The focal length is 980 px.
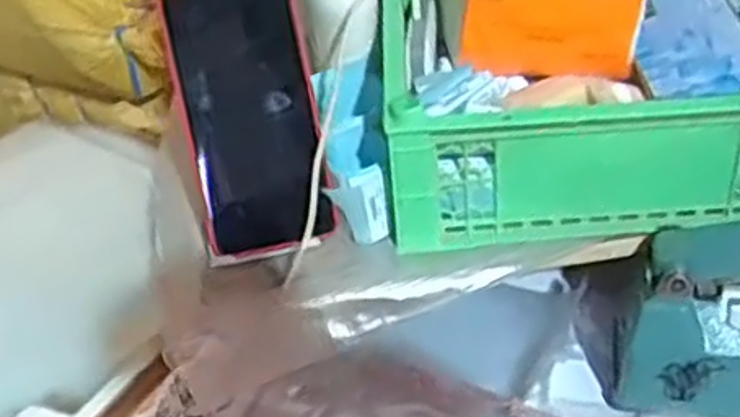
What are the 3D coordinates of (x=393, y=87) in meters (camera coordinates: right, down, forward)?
(0.015, -0.074, 0.595)

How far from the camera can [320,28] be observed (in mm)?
689

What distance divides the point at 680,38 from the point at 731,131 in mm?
93

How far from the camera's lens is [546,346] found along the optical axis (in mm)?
693

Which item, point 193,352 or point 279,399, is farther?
point 279,399

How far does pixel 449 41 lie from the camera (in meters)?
0.68

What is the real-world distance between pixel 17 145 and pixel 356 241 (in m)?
0.62

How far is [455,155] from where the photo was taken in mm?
597

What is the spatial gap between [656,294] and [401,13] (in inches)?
10.10

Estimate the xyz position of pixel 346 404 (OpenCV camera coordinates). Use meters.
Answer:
(-0.015, 0.132, 0.664)

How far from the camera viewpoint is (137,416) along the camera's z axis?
22.32 inches

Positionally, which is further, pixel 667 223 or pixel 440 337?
pixel 440 337

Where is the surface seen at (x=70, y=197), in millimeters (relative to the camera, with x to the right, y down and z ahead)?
(-296, -11, 1007)

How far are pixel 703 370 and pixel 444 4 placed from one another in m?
0.31

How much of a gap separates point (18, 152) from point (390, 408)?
2.025ft

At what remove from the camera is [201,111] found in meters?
0.59

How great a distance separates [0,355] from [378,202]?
437 millimetres

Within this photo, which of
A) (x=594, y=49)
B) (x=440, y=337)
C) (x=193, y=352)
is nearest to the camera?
(x=193, y=352)

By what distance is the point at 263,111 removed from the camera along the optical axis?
1.953 ft

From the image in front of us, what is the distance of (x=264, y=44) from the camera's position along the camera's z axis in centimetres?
59.2

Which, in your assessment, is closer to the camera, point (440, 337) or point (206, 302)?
point (206, 302)

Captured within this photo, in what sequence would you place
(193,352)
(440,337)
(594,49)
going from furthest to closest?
(440,337), (594,49), (193,352)

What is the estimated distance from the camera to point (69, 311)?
2.969ft
